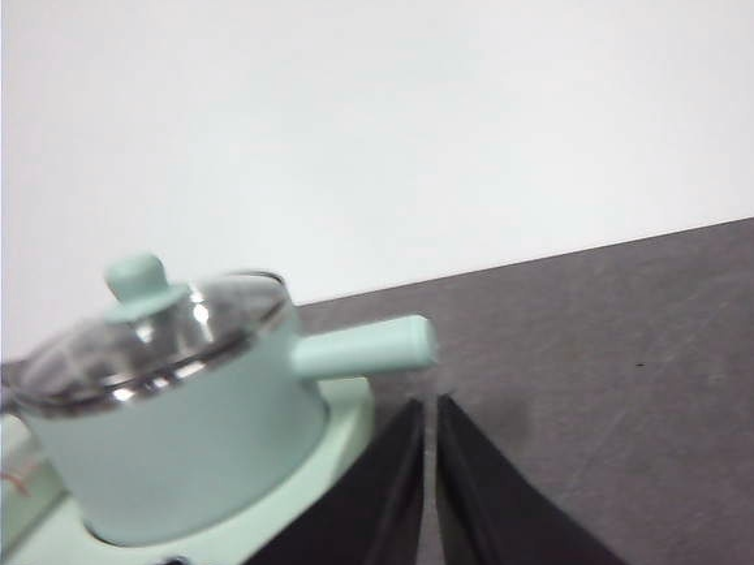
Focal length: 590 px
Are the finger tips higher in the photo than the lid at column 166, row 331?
no

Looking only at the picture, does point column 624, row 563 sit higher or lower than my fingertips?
lower

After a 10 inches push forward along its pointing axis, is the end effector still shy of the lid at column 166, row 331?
no

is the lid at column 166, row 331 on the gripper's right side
no

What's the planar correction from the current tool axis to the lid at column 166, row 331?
left 5.7 inches, then down 2.9 inches

